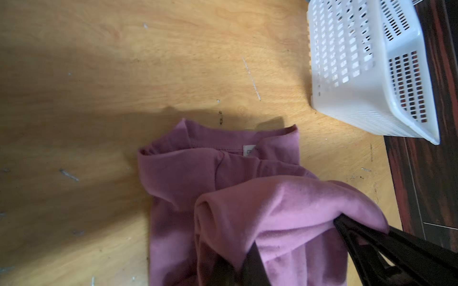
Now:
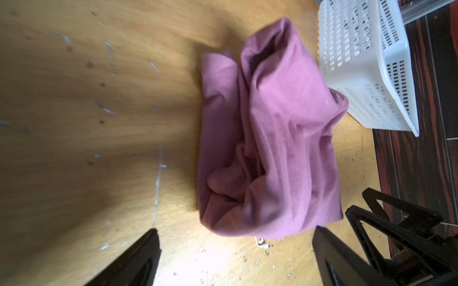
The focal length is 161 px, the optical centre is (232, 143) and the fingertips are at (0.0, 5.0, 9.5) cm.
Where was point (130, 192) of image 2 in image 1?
out of view
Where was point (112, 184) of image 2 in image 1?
out of view
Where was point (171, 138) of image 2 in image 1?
[108, 262]
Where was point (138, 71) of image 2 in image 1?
[43, 192]
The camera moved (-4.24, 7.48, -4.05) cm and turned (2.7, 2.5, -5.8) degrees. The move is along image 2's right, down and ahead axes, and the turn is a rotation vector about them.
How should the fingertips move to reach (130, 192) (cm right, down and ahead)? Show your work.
Same point in image 1: out of view, so can't triangulate
Depth by eye ≈ 11.9 cm
Right of the camera ≈ -7.6 cm
Down from the camera ≈ 3.4 cm
From the fingertips = (right, down, depth) - fingertips = (-7.6, 3.4, 11.9) - (0.0, 5.0, 9.5) = (-7.6, -1.6, 2.4) cm
Is that point where the fingertips would close? no
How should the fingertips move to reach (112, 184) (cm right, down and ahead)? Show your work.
Same point in image 1: out of view, so can't triangulate
Depth by eye ≈ 11.3 cm
Right of the camera ≈ -8.5 cm
Down from the camera ≈ 2.7 cm
From the fingertips = (right, down, depth) - fingertips = (-8.5, 2.7, 11.3) - (0.0, 5.0, 9.5) = (-8.5, -2.3, 1.8) cm
Is that point where the fingertips would close? no
